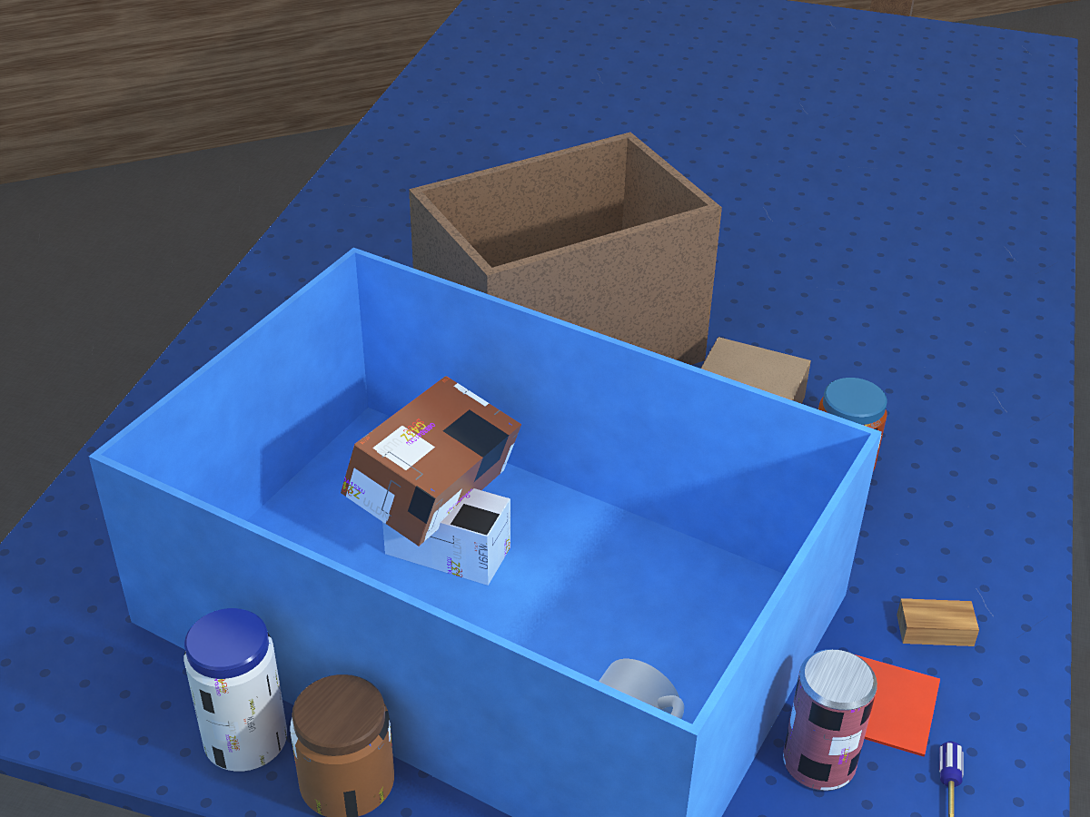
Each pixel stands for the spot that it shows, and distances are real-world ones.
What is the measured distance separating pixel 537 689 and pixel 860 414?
576mm

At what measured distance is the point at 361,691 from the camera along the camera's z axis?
1197 mm

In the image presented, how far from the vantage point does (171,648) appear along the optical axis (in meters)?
1.365

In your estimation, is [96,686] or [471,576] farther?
[471,576]

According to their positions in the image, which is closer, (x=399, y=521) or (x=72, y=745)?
(x=72, y=745)

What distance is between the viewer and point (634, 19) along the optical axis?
8.231 ft

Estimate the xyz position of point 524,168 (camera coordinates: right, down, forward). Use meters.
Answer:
(-0.024, -0.286, 1.667)

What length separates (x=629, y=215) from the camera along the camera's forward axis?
5.821 ft

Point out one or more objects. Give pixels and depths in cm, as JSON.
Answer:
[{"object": "block", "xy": [937, 622], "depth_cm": 137.4}, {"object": "screwdriver", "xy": [951, 770], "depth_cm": 124.5}]

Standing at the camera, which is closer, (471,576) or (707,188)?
(471,576)

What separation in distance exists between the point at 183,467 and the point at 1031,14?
387.4 centimetres

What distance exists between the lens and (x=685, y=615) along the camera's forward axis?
4.608ft

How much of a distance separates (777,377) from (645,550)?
0.287 m

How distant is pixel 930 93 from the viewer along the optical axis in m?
2.301

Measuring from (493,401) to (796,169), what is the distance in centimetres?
80.0

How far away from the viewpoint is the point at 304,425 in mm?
1539

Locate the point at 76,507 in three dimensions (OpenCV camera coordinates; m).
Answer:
(-0.507, 0.108, 1.515)

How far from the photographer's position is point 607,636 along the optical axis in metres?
1.381
